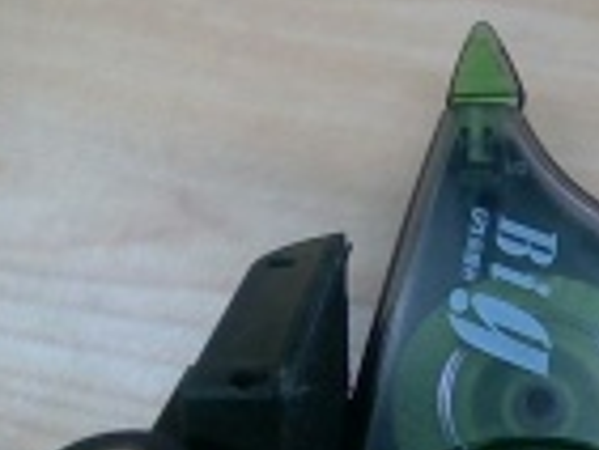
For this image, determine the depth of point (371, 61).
Roughly 150 mm.
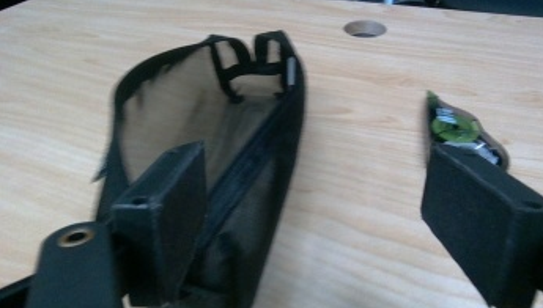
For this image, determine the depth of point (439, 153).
Roughly 92 mm.
